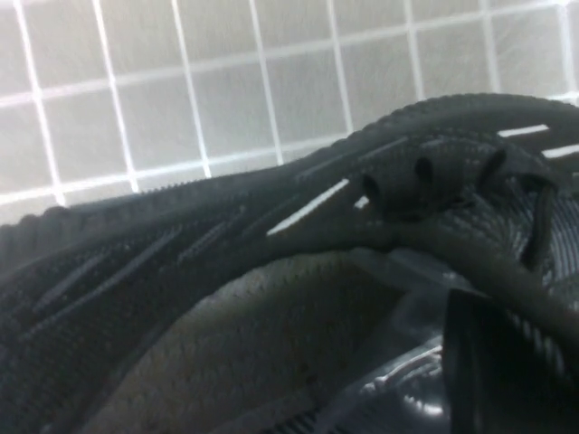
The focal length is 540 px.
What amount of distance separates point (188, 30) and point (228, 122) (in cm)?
5.3

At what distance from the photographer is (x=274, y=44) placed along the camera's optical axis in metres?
0.29

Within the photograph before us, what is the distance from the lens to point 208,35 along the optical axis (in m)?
0.29

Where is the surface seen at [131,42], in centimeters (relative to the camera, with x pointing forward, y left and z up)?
(29.2, 8.0, 9.6)

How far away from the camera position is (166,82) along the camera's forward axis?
0.963 feet

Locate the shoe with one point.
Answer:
[227,254]

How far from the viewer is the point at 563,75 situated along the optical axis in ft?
0.97

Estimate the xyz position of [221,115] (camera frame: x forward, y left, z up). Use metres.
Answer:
(0.295, 0.033, 0.059)

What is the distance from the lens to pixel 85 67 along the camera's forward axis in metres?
0.29

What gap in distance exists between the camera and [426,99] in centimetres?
29.5

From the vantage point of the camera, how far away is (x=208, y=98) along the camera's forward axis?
0.965ft

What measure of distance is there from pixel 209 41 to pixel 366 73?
0.283ft

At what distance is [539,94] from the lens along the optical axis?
29.6 centimetres

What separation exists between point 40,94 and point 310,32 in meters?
0.15

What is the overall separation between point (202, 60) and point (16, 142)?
109 mm
